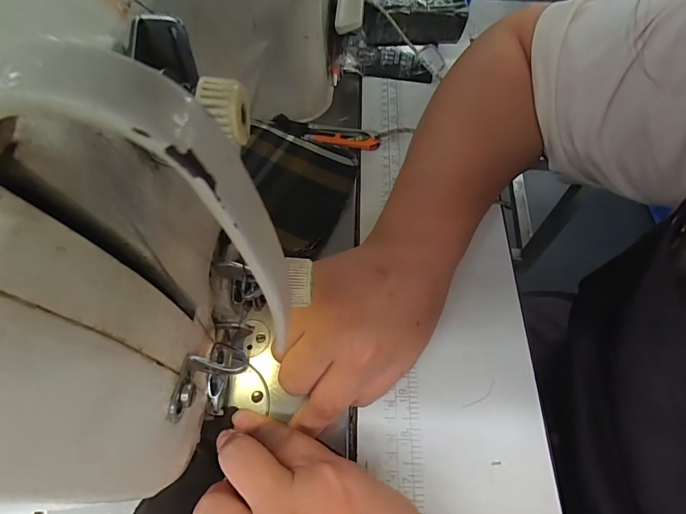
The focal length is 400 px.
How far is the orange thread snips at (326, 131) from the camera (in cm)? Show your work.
Endpoints: (273, 123), (380, 144)
Physical size ~ 9.9 cm
Size in pixels = sqrt((380 - 273)**2 + (144 - 123)**2) = 109 px
Depth = focal length * physical size / size in pixels = 400 * 9.9 / 109 = 36.3 cm
